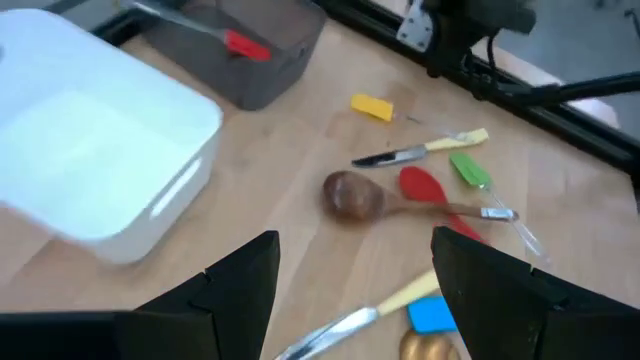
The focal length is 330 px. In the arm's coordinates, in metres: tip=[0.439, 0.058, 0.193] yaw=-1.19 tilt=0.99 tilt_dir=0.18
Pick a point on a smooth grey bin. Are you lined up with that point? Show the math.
Smooth grey bin: pixel (283, 23)
Spot straight below the gripper: (266, 338)
Gap right in the image: about -0.022 m (measured in the arm's xy plane; from this camera angle, the point appears right of the landing spot)
Gap up in the image: about 0.363 m
Image right, in the arm's axes = (cos(yaw), sin(yaw)) = (cos(-1.19), sin(-1.19)) = (0.372, -0.928)
Image up, in the arm's axes = (-sin(yaw), cos(yaw)) = (0.928, 0.372)
Move = gap right * image right + gap up * image up = -0.022 * (0.372, -0.928) + 0.363 * (0.928, 0.372) = (0.329, 0.155) m
Goal = tip + move = (0.439, 0.058) + (0.329, 0.155) = (0.768, 0.213) m
Length of the move = sqrt(0.329^2 + 0.155^2) = 0.364 m
Lined up (within 0.02 m)? 0.364 >= 0.02, so no
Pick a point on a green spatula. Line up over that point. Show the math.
Green spatula: pixel (474, 174)
Spot straight below the gripper: (266, 338)
Gap right in the image: about 0.236 m
Gap up in the image: about 0.192 m
Image right, in the arm's axes = (cos(yaw), sin(yaw)) = (cos(-1.19), sin(-1.19)) = (0.372, -0.928)
Image up, in the arm's axes = (-sin(yaw), cos(yaw)) = (0.928, 0.372)
Move = gap right * image right + gap up * image up = 0.236 * (0.372, -0.928) + 0.192 * (0.928, 0.372) = (0.266, -0.148) m
Goal = tip + move = (0.439, 0.058) + (0.266, -0.148) = (0.705, -0.090) m
Length of the move = sqrt(0.266^2 + (-0.148)^2) = 0.304 m
Lined up already (within 0.02 m)? 0.304 >= 0.02, so no
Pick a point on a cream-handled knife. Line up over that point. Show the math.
Cream-handled knife: pixel (465, 139)
Spot straight below the gripper: (266, 338)
Gap right in the image: about 0.240 m
Gap up in the image: about 0.251 m
Image right, in the arm's axes = (cos(yaw), sin(yaw)) = (cos(-1.19), sin(-1.19)) = (0.372, -0.928)
Image up, in the arm's axes = (-sin(yaw), cos(yaw)) = (0.928, 0.372)
Move = gap right * image right + gap up * image up = 0.240 * (0.372, -0.928) + 0.251 * (0.928, 0.372) = (0.322, -0.129) m
Goal = tip + move = (0.439, 0.058) + (0.322, -0.129) = (0.761, -0.071) m
Length of the move = sqrt(0.322^2 + (-0.129)^2) = 0.347 m
Lined up already (within 0.02 m)? 0.347 >= 0.02, so no
